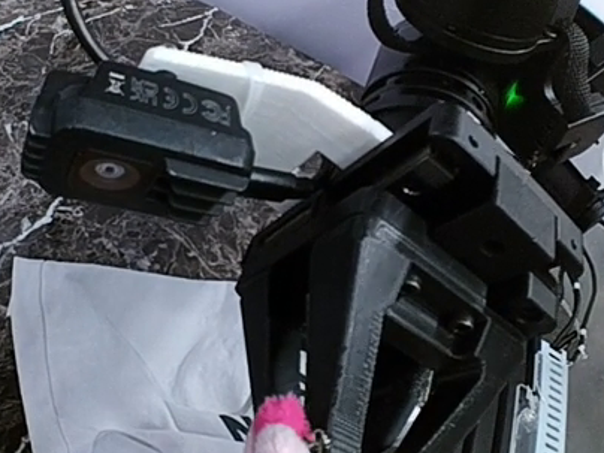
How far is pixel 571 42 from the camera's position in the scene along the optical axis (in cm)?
16.7

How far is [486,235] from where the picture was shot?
12.6cm

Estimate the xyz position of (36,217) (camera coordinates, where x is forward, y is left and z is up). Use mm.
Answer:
(346, 196, 8)

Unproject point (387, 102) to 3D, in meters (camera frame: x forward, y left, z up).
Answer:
(0.178, -0.031, 0.044)

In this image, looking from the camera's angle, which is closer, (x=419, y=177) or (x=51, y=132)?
(x=51, y=132)

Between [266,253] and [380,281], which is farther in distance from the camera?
[266,253]

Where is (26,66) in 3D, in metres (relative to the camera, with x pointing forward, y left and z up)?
(0.441, 0.270, 0.161)

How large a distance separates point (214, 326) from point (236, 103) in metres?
0.245

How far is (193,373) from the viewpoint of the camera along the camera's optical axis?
319mm

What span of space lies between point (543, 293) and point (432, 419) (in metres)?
0.047

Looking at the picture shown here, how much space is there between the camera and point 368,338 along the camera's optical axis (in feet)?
0.376

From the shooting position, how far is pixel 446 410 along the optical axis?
124 mm

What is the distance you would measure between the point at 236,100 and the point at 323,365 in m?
0.068

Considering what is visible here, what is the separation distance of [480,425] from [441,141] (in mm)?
341

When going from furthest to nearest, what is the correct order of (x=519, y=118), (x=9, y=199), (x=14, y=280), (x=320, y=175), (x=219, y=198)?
(x=9, y=199)
(x=14, y=280)
(x=519, y=118)
(x=320, y=175)
(x=219, y=198)

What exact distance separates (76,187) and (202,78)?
4.1 centimetres

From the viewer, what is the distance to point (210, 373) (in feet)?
1.061

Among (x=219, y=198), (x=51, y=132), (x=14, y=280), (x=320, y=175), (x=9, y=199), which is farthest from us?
(x=9, y=199)

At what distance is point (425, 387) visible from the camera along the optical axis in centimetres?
13.2

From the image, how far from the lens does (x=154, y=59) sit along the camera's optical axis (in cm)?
11.6

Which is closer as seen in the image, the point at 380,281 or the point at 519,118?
the point at 380,281

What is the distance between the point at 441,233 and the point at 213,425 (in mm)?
230

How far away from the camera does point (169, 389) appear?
30.6cm
